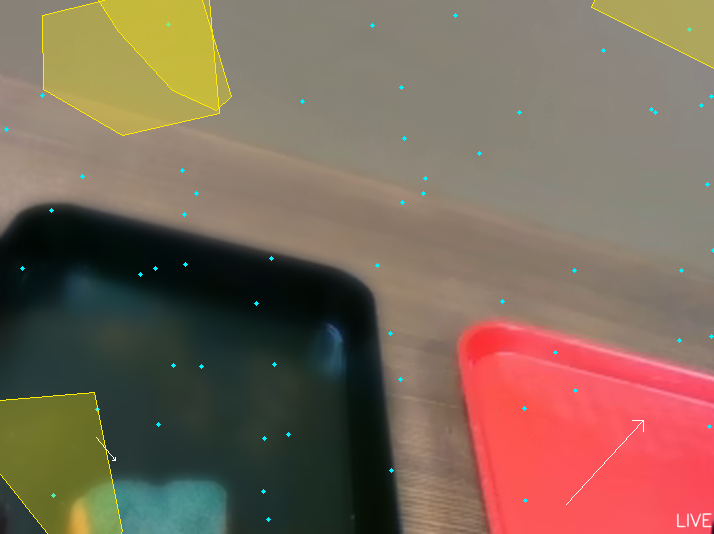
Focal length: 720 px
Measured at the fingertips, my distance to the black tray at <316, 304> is 302 mm.
